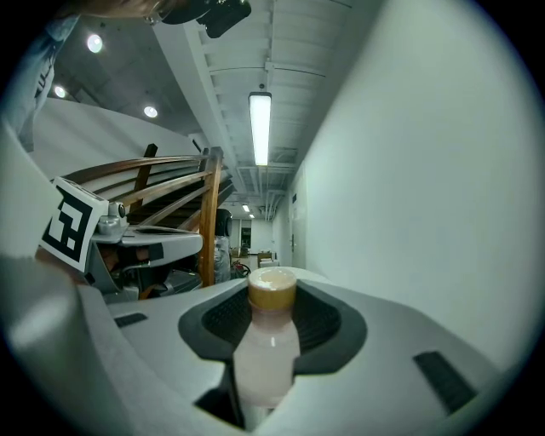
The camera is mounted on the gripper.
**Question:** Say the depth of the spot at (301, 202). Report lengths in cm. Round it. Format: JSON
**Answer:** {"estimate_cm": 159}

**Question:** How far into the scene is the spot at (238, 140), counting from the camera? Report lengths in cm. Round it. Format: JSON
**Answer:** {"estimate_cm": 156}

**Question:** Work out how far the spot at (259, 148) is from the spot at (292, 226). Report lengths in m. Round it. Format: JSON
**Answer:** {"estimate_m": 1.30}

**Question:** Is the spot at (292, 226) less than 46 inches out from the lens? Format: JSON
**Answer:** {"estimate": false}

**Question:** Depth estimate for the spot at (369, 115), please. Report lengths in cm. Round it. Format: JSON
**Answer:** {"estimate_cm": 43}

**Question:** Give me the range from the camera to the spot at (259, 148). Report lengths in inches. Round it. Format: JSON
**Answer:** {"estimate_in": 53}

